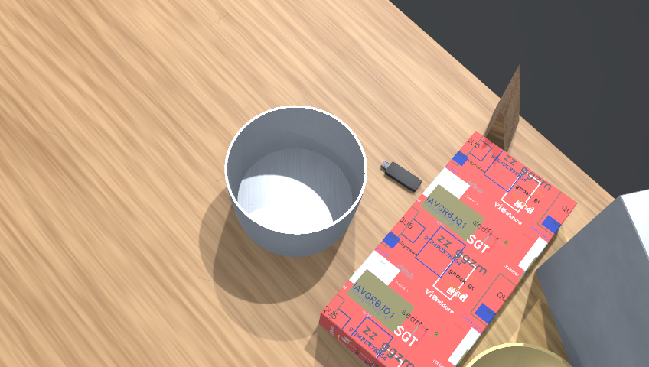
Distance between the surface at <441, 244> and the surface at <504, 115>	138 millimetres
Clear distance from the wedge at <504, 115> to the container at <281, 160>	134 millimetres
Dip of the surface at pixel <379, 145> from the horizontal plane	0°
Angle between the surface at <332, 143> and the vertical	4°
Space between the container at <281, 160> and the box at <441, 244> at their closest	34 millimetres
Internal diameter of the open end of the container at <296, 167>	122 millimetres
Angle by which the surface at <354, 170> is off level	86°
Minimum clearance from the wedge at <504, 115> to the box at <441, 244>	8 millimetres
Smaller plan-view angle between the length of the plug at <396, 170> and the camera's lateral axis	35°
